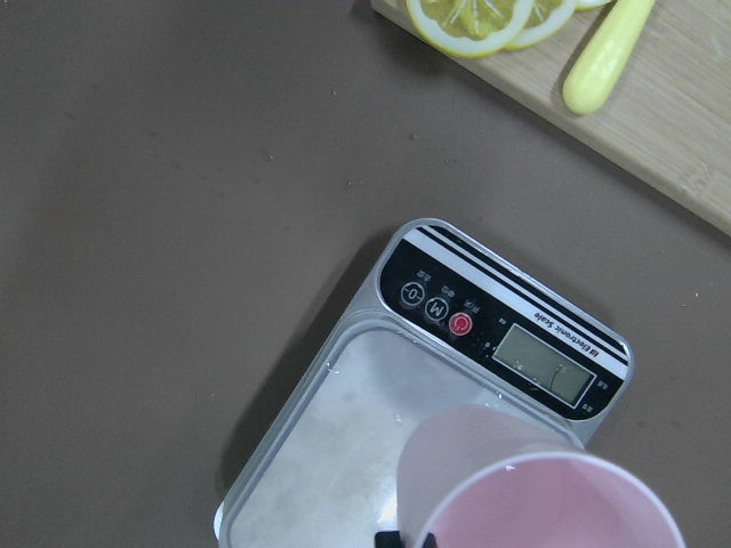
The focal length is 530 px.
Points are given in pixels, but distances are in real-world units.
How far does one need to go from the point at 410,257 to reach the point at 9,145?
20.3 cm

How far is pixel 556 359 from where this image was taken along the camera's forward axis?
10.78 inches

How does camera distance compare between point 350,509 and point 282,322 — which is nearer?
point 350,509

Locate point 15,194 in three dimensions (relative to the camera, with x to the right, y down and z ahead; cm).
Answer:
(-17.4, -4.1, 26.2)

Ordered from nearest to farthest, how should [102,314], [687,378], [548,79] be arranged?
[548,79] → [102,314] → [687,378]

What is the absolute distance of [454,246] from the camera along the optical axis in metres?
0.260

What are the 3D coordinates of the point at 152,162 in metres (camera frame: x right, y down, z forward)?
(-0.106, -0.057, 0.265)

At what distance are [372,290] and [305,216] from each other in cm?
5.3

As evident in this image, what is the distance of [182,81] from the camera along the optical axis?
0.852ft

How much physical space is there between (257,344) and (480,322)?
0.117 meters

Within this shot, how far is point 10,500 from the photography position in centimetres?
28.7

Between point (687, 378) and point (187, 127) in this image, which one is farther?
point (687, 378)

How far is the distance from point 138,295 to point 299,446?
114mm

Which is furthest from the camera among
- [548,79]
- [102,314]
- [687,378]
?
[687,378]

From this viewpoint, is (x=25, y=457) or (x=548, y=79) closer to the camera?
(x=548, y=79)

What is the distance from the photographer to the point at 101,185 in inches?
10.41

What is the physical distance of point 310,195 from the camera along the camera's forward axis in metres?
0.272

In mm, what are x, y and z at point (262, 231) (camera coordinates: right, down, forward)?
(-53, -24, 273)

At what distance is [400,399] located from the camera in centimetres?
25.3

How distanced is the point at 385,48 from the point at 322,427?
188 millimetres

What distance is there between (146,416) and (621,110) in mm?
290

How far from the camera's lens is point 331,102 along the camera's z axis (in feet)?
0.872

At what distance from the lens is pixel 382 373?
251 millimetres
